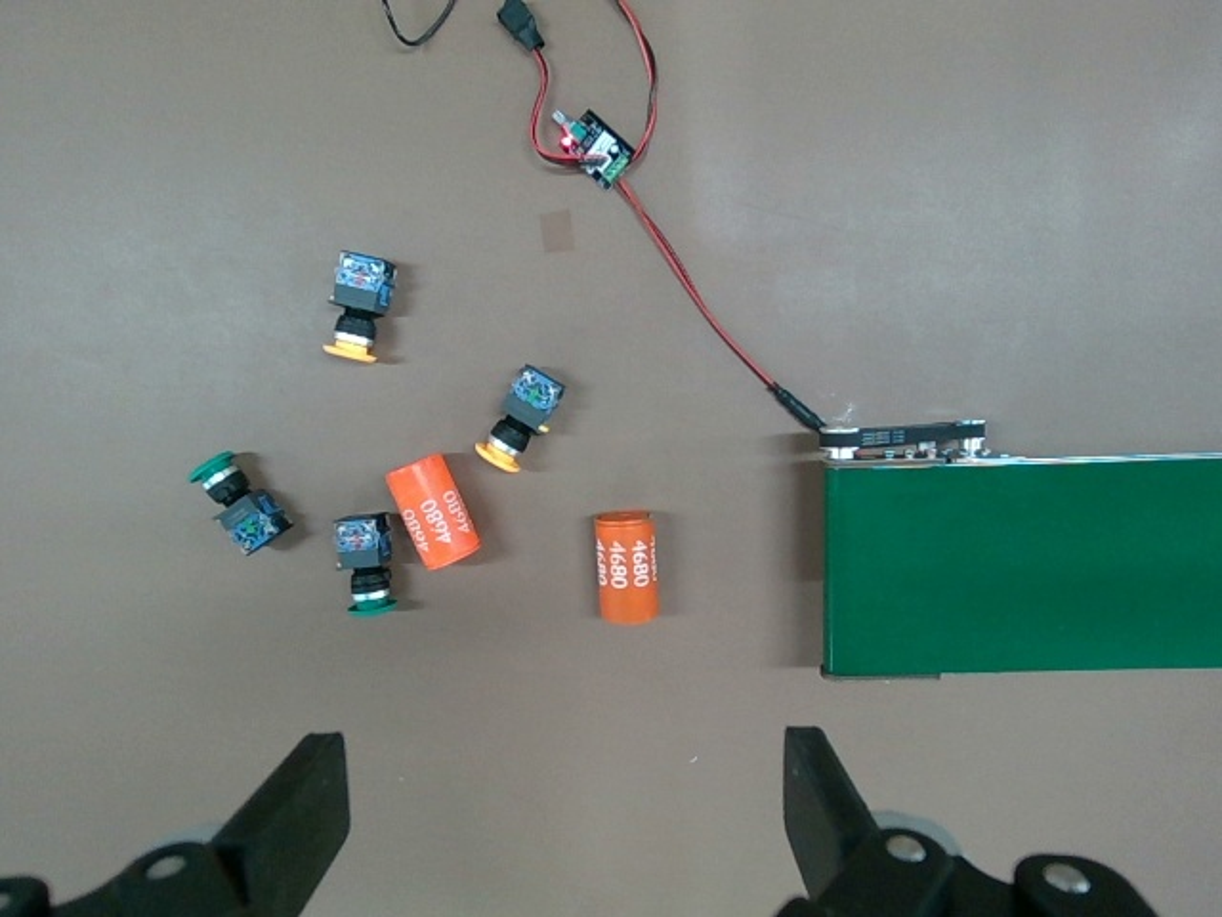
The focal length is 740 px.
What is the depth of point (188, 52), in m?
0.55
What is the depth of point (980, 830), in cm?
60.6
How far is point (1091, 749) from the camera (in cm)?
59.1
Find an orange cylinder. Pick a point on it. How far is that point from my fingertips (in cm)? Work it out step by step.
Where the fingertips would meet: pixel (570, 746), depth ≈ 16.4 cm
Orange cylinder: pixel (426, 495), depth ≈ 55.3 cm
Forward = object depth − fingertip depth = 55.3 − 16.4 = 38.9 cm
Right of the fingertips ≈ -13.2 cm
Down from the fingertips ≈ -4.1 cm
Distance = √(forward² + right² + down²) = √(38.9² + (-13.2)² + (-4.1)²) = 41.3 cm
